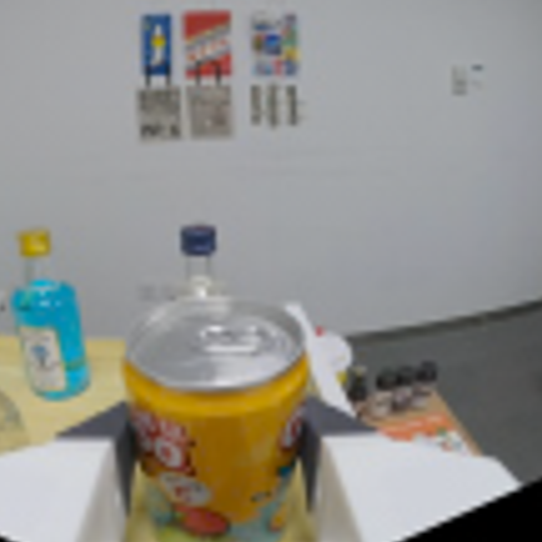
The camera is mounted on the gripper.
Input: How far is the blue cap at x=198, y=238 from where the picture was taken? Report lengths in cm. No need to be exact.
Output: The camera is 22 cm from the blue cap at x=198, y=238.
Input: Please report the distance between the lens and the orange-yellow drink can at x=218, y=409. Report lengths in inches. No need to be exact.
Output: Depth: 4 in.
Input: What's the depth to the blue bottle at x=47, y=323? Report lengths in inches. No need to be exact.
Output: 8 in or so.
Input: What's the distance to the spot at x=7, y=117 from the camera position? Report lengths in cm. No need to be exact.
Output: Looks like 161 cm.
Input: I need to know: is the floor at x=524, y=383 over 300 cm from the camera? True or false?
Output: false
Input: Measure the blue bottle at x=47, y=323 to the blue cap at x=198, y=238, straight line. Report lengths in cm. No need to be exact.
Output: It comes to 9 cm.
